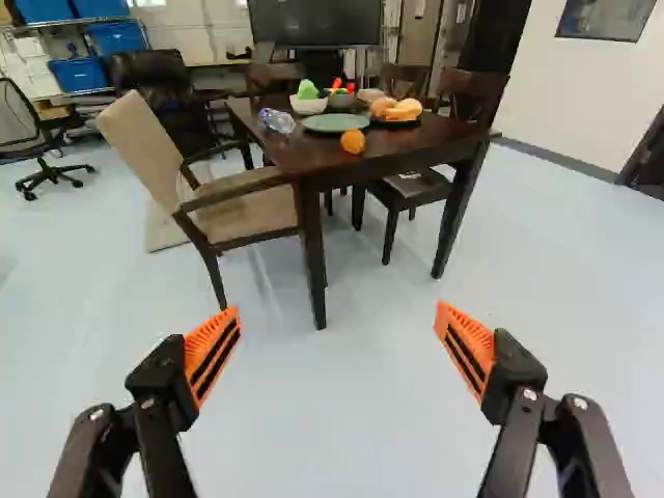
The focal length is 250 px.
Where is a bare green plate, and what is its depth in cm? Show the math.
Location: (328, 119)
Opposite edges: (301, 123), (369, 123)
Span in pixels = 369 − 301 = 68 px
True span ≈ 25.2 cm
Distance = focal length × true span ÷ span in pixels = 250 × 25.2 ÷ 68 = 92.6 cm
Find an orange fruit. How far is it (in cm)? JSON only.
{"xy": [354, 140], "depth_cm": 69.0}
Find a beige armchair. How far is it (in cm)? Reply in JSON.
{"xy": [245, 208], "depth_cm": 99.1}
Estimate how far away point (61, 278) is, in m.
1.293
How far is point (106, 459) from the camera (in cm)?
9.5
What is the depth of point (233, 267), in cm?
133.4
